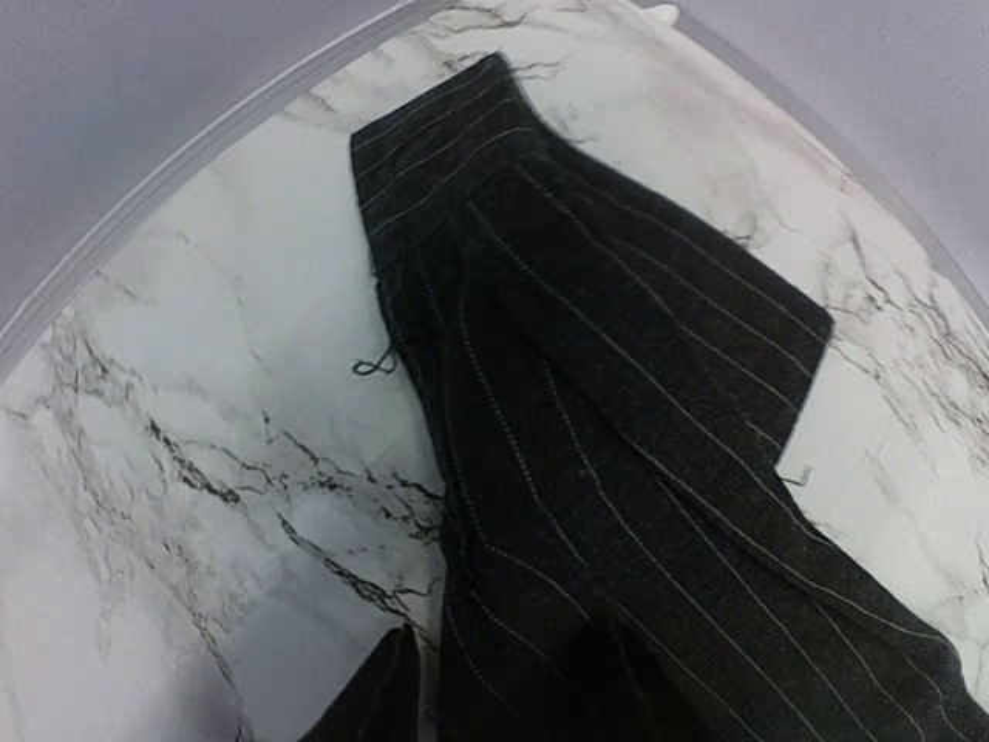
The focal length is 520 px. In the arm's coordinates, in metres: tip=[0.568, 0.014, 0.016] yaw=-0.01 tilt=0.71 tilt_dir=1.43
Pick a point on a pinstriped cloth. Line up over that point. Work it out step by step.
Pinstriped cloth: at (612, 367)
Where the gripper would land: (507, 649)
Offset right in the picture ≈ 0.024 m
Offset up in the picture ≈ 0.060 m
Picture right, in the arm's axes = (cos(yaw), sin(yaw)) = (cos(-0.01), sin(-0.01)) = (1.000, -0.010)
Picture up, in the arm's axes = (-sin(yaw), cos(yaw)) = (0.010, 1.000)
Move = offset right · picture right + offset up · picture up = 0.024 · (1.000, -0.010) + 0.060 · (0.010, 1.000) = (0.025, 0.060) m
Target = tip + move = (0.568, 0.014) + (0.025, 0.060) = (0.593, 0.074) m
Distance to move = √(0.025² + 0.060²) = 0.065 m
Lined up to begin with (within 0.02 m)? 0.065 ≥ 0.02, so no
